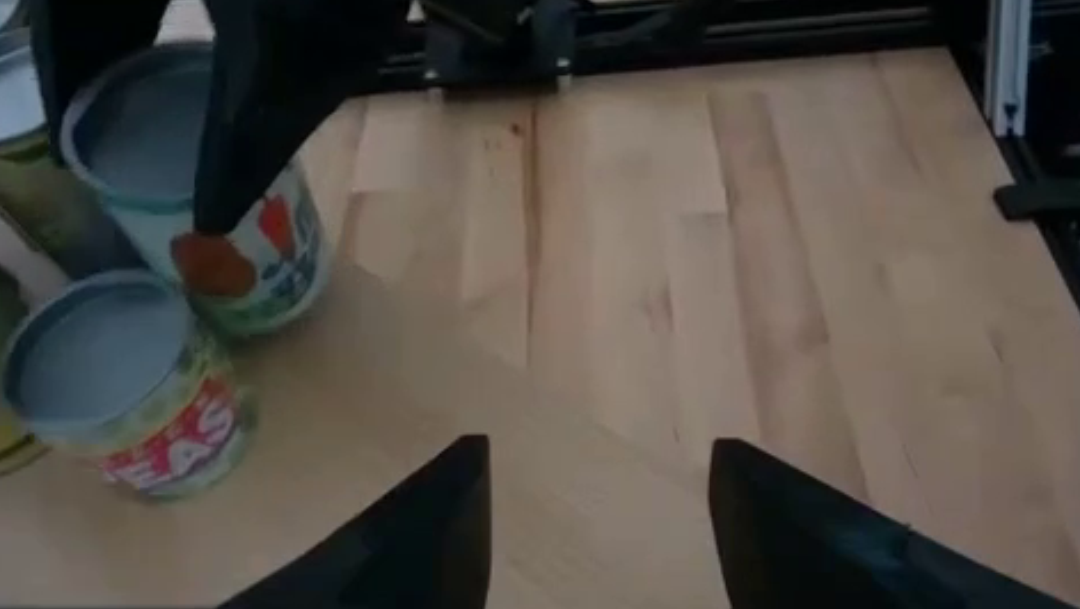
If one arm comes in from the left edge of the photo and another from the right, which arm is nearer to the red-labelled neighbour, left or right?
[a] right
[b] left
b
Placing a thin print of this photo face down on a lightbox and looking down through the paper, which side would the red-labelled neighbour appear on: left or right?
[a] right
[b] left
a
